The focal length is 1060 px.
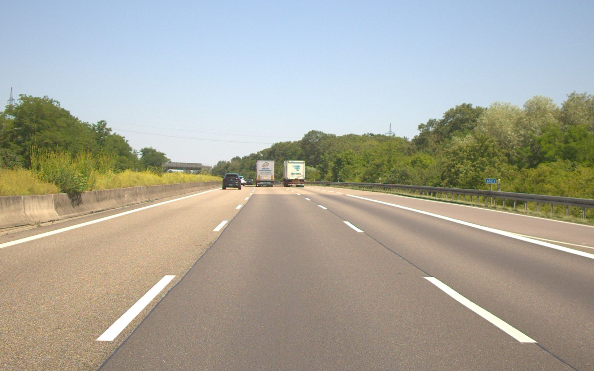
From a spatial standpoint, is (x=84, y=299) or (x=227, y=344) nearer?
(x=227, y=344)

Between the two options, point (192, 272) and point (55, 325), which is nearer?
point (55, 325)

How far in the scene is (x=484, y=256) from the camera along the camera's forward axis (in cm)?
1970

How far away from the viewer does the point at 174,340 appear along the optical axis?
31.4 feet

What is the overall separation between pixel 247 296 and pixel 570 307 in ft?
12.5

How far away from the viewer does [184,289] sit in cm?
1357

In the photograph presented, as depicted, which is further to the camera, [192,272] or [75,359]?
[192,272]

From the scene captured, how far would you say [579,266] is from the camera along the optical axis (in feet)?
59.1

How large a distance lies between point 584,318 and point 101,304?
209 inches

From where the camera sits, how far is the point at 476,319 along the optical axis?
11195 millimetres

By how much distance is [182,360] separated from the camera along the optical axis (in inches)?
337

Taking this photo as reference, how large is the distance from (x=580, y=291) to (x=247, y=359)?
684cm

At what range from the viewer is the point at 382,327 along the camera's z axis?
1044 cm

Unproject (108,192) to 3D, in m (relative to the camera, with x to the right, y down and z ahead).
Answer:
(-7.40, 0.44, 42.01)

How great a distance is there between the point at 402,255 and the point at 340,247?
188cm

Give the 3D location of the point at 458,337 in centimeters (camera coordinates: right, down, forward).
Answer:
(154, 145, 999)

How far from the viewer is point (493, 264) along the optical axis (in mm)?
17924

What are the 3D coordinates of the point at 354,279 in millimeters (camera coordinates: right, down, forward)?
(854, 1393, 15167)

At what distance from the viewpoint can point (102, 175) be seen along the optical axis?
135 feet

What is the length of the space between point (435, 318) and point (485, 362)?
255 cm

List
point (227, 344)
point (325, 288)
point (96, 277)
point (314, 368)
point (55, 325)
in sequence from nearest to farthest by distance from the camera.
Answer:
1. point (314, 368)
2. point (227, 344)
3. point (55, 325)
4. point (325, 288)
5. point (96, 277)

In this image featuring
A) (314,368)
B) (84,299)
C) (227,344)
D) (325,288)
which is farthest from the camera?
(325,288)

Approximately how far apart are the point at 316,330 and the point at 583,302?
4058 mm
